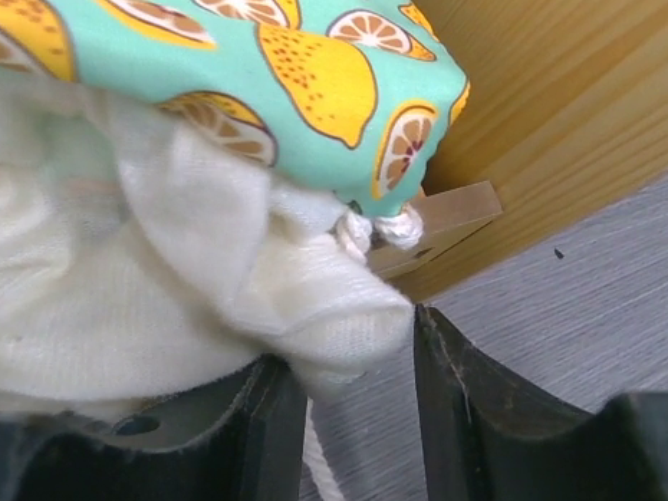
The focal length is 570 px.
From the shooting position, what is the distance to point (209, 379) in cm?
10.4

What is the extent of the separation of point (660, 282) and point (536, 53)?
0.23 metres

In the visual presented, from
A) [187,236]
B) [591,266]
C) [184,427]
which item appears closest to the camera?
[184,427]

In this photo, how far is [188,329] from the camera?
101 mm

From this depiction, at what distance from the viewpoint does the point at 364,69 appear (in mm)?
96

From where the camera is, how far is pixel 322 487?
197 millimetres

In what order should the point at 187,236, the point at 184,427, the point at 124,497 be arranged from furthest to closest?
the point at 187,236, the point at 184,427, the point at 124,497

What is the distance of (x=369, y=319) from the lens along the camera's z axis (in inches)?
3.95

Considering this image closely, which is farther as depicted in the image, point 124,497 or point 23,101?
point 23,101

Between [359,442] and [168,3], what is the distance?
0.17 m

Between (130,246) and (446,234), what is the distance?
75 millimetres

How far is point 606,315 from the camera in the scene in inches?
10.79

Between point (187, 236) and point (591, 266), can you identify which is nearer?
point (187, 236)

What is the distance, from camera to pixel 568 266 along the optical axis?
27.6 cm

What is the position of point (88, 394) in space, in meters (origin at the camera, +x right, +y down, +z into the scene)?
(-0.042, 0.025, 0.099)

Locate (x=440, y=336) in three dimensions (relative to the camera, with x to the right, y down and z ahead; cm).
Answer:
(2.2, 1.8, 11.5)

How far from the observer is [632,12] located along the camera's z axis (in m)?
0.10

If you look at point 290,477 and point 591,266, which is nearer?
point 290,477

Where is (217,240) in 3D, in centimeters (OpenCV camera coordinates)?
(-1.9, -0.2, 9.4)

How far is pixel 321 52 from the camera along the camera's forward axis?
9.3cm

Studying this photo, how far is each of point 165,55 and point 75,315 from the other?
1.85 inches

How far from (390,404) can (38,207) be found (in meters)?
0.16
